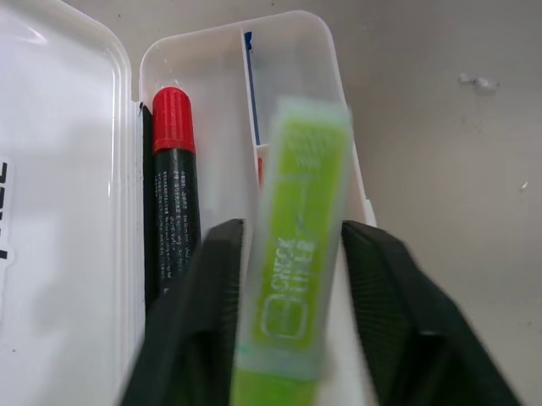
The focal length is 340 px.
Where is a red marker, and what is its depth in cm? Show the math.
Location: (171, 194)
Endpoints: (155, 190), (197, 189)
Size in pixels = √((197 - 155)² + (190 - 189)²) = 42 px
True size ≈ 1.6 cm
Depth = focal length × true size / size in pixels = 340 × 1.6 / 42 = 13.0 cm
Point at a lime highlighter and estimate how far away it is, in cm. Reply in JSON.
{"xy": [298, 245], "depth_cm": 9.3}
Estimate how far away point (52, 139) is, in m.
0.114
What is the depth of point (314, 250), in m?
0.092
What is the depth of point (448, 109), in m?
0.141
